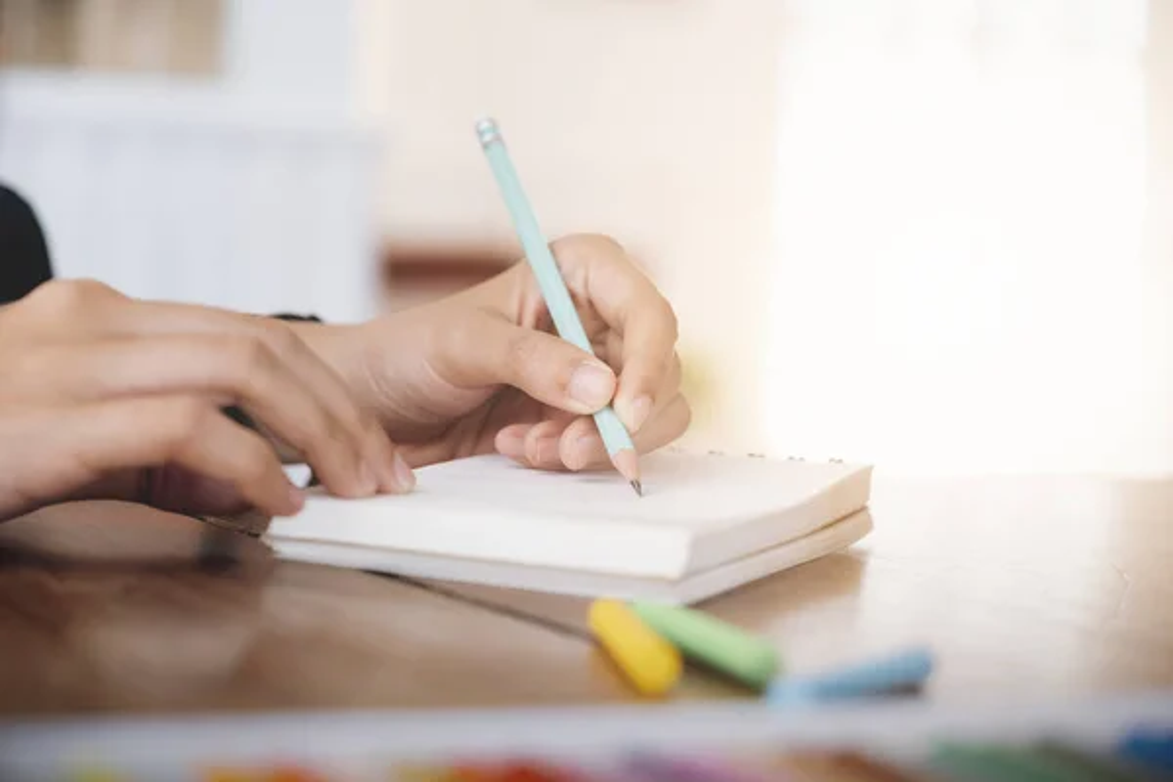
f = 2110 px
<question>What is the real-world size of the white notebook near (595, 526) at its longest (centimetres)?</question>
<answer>I'd say 19.7 centimetres.</answer>
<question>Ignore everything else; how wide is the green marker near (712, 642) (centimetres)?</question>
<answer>Looks like 1.2 centimetres.</answer>
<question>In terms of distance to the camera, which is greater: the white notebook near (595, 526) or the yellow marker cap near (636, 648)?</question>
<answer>The white notebook is the farther one.</answer>
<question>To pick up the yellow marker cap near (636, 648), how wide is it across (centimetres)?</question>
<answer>Somewhere near 1.3 centimetres.</answer>
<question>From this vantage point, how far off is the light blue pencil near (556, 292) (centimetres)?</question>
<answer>Maybe 84.6 centimetres.</answer>
